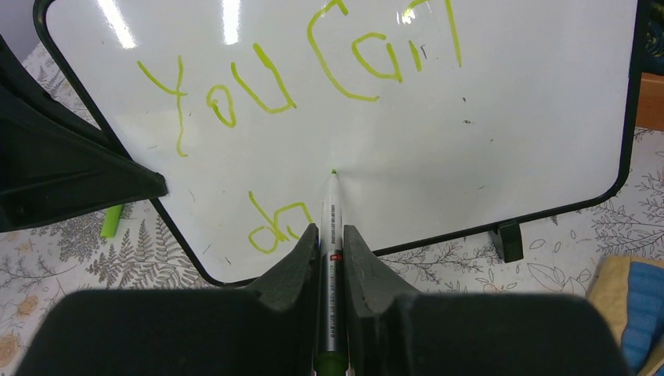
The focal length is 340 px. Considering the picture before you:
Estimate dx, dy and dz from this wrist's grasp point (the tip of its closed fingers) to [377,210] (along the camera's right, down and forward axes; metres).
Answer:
(0.029, -0.006, 0.079)

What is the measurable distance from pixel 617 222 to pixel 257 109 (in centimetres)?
26.1

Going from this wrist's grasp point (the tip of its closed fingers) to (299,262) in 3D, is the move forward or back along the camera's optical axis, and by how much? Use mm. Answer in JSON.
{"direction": "back", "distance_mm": 50}

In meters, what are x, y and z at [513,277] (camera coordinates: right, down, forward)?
(0.128, 0.062, 0.241)

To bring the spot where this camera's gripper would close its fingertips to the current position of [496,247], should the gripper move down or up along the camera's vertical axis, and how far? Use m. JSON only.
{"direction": "down", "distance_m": 0.023}

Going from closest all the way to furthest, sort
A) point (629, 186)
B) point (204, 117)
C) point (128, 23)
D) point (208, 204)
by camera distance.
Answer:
1. point (128, 23)
2. point (204, 117)
3. point (208, 204)
4. point (629, 186)

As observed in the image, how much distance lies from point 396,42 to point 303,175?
9.5 centimetres

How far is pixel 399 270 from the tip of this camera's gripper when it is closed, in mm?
129

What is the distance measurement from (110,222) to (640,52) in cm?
42.9

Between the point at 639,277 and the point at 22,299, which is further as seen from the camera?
the point at 22,299

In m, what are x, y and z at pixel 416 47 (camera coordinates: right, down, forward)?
(0.042, -0.075, 0.176)

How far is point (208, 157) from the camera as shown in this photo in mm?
211

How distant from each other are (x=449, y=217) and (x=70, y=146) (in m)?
0.23

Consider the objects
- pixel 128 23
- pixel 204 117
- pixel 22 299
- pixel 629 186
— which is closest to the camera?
pixel 128 23

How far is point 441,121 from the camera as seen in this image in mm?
197

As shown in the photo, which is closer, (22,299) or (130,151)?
(130,151)

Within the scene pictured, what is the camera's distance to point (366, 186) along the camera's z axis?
0.721ft

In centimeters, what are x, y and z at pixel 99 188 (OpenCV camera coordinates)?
(-14.6, -0.2, 20.7)

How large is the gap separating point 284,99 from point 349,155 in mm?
51

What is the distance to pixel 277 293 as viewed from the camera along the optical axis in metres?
0.08

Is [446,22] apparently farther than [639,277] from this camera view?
No

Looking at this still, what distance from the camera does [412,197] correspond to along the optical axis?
223 mm

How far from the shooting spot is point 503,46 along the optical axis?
17.6 centimetres

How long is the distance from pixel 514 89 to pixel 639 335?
160 mm

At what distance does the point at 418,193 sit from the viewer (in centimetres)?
22.2

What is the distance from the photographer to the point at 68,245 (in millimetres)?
342

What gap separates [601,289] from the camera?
0.22m
